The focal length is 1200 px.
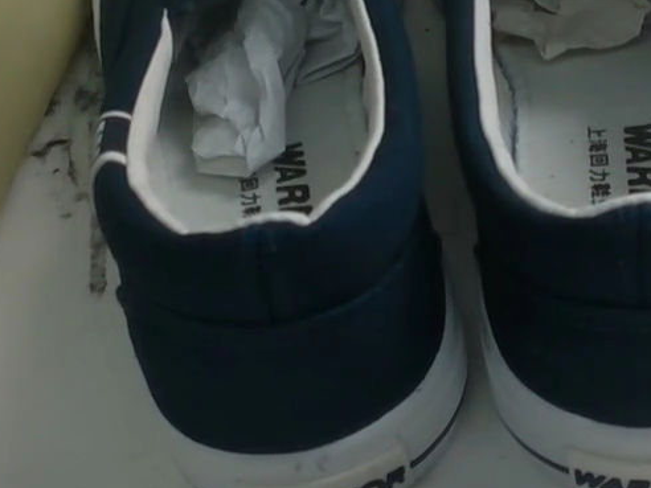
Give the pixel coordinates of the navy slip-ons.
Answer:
(404,148)

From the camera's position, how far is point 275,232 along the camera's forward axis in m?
0.245

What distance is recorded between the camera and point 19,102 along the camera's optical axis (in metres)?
0.364

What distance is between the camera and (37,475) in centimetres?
32.2

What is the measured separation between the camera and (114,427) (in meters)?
0.325

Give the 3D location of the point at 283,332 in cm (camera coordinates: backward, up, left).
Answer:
(-25.5, -1.9, 0.9)

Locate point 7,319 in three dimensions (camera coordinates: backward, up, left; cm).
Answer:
(-35.5, -2.1, 9.0)

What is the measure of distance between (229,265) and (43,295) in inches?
4.93

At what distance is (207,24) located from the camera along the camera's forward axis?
0.344 meters

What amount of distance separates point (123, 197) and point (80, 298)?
0.289ft

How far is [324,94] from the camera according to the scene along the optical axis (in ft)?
1.148

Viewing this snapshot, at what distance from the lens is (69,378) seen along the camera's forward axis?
33.8 centimetres

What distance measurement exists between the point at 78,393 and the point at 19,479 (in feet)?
0.086

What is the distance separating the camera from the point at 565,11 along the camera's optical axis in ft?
1.100
